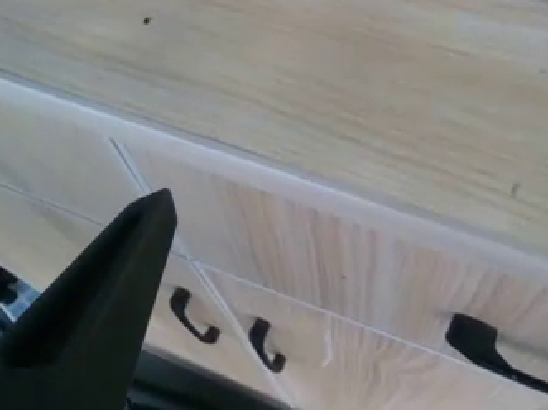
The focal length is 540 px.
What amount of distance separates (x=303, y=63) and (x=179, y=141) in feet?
0.206

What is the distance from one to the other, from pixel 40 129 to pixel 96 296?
19.0cm

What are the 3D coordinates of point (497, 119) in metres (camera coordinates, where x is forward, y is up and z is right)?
(0.214, 0.036, 0.093)

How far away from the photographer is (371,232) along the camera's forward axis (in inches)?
8.34

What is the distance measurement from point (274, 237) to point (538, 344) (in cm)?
13.6

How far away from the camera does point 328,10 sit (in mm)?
249

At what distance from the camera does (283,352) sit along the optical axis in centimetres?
48.3

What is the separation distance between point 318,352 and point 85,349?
0.365 meters

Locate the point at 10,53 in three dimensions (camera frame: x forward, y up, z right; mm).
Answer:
(245, 64, -110)

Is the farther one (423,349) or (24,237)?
(24,237)

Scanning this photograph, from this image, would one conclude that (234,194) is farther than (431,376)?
No

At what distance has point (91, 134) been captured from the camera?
9.57 inches

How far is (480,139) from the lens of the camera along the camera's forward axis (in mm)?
210

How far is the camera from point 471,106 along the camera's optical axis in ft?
0.716

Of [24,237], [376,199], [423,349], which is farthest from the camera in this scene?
[24,237]

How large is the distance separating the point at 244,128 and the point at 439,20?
10.6 cm

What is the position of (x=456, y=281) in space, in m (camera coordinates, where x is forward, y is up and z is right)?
(0.219, -0.033, 0.077)

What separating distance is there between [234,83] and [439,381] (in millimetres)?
259

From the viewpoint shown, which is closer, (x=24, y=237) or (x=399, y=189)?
(x=399, y=189)

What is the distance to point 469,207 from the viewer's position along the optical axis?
0.643ft

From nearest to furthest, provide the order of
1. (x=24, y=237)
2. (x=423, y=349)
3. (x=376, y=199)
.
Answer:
(x=376, y=199) < (x=423, y=349) < (x=24, y=237)

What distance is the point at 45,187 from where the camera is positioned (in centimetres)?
33.6

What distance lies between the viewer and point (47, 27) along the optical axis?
25.0cm
